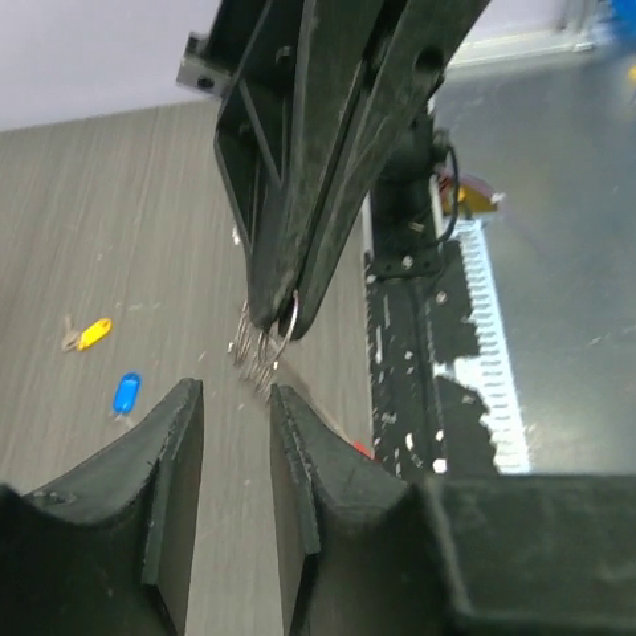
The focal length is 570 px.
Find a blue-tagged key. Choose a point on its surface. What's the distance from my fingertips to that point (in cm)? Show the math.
Where the fingertips would meet: at (232, 390), depth ≈ 14.9 cm
Blue-tagged key: at (127, 391), depth ≈ 61.2 cm
Forward = object depth - fingertip depth = 61.2 - 14.9 = 46.3 cm
Right of the fingertips ≈ -11.9 cm
Down from the fingertips ≈ 5.7 cm
Straight-line distance = √(forward² + right² + down²) = √(46.3² + (-11.9)² + 5.7²) = 48.1 cm
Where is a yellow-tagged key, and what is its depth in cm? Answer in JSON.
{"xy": [96, 331], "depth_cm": 66.7}
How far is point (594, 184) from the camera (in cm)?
62.2
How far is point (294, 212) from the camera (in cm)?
15.2
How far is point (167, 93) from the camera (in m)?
0.889
